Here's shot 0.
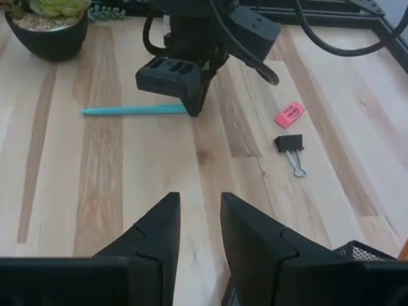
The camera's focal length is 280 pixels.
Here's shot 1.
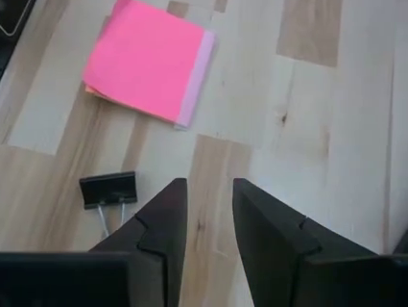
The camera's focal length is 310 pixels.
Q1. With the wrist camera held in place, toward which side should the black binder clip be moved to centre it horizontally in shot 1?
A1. right

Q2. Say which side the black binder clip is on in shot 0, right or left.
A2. right

